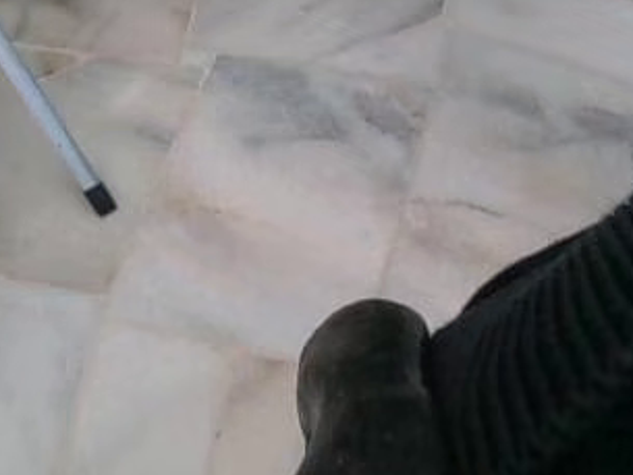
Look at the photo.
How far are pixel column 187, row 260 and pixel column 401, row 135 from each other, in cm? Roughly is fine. approximately 27 centimeters
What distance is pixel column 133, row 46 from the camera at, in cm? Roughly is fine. approximately 103 centimeters
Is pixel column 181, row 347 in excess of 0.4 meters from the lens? yes
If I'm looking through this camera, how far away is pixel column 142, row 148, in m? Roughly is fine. approximately 0.96 meters
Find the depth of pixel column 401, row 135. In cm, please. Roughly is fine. approximately 92 centimeters
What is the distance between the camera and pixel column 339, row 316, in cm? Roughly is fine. approximately 11 centimeters
